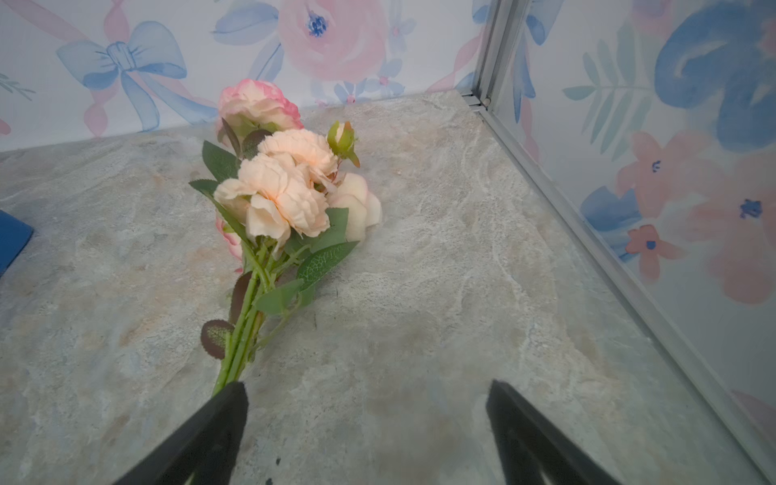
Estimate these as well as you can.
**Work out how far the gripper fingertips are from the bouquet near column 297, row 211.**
~12 cm.

